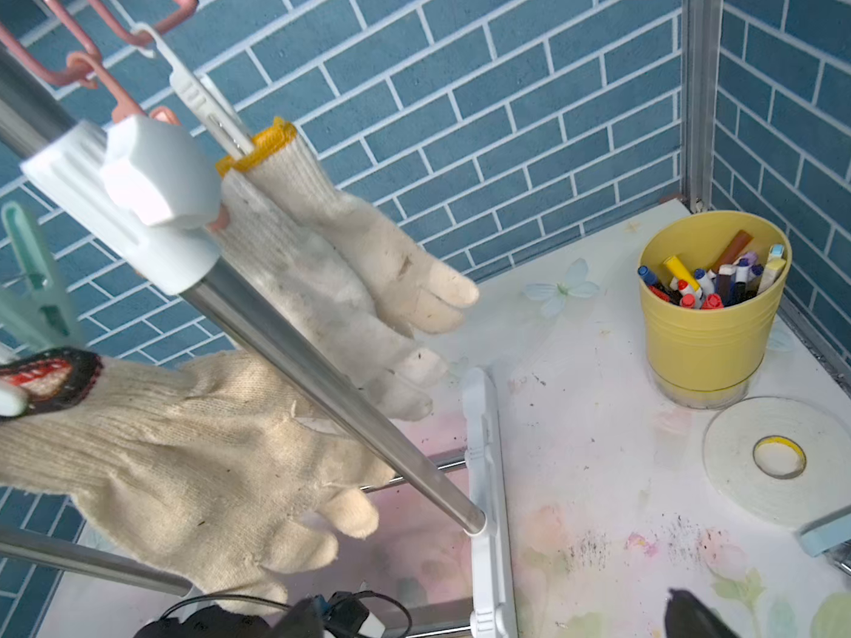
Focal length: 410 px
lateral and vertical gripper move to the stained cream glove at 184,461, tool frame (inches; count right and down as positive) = (-6.4, 1.9)
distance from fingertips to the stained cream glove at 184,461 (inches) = 8.0
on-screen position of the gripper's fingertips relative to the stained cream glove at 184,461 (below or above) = below
